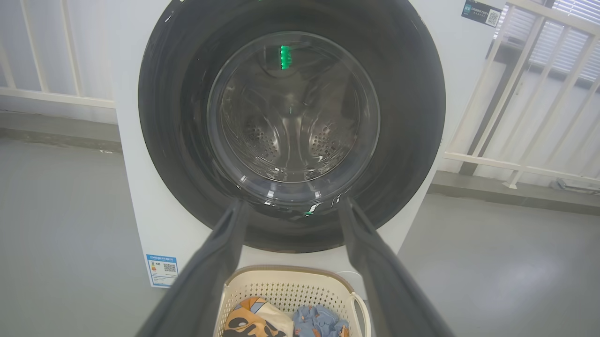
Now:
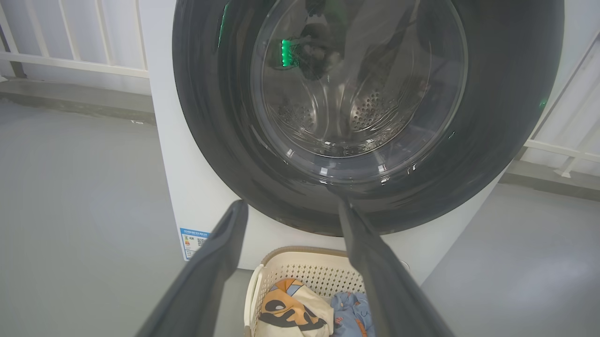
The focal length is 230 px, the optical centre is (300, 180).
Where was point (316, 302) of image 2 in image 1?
[278, 317]
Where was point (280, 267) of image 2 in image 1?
[244, 286]
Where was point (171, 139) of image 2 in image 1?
[136, 169]
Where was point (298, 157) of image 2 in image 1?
[251, 183]
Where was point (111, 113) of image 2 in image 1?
[78, 143]
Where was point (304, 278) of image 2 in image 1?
[268, 295]
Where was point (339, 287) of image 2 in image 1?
[301, 302]
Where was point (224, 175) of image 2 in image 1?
[186, 200]
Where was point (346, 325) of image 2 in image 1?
[304, 335]
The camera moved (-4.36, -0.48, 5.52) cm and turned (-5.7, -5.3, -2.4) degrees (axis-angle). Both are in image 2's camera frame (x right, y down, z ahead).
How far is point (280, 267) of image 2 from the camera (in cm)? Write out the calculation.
Match in image 1: (244, 286)
Lens distortion: small
With the camera's turn undone = (244, 286) rotated by (5.7, 5.3, 2.4) degrees = (264, 256)
Parallax in x = 264 - 280 = -16 px
Pixels from centre = 264 - 300 = -36 px
Depth = (focal length * move right - pixels from centre * move ahead) / parallax = (230 * (-4.36) - (-36) * 5.52) / (-16) = (-1002.8 - (-198.72)) / (-16) = -804.08 / (-16) = 50.3 cm
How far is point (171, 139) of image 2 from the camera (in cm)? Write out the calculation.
Match in image 1: (136, 169)
Lens distortion: small
With the camera's turn undone = (136, 169) rotated by (5.7, 5.3, 2.4) degrees = (166, 141)
Parallax in x = 166 - 171 = -5 px, too small to triangulate
Depth by eye ≈ 37.9 cm
